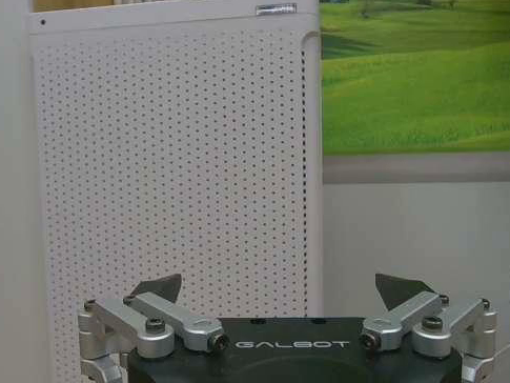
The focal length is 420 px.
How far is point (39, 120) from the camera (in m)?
0.79
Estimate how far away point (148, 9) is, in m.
0.74
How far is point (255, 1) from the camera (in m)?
0.71
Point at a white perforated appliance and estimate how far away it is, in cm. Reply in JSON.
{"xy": [180, 149], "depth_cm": 74.6}
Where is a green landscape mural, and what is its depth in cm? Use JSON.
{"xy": [449, 55], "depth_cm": 114.4}
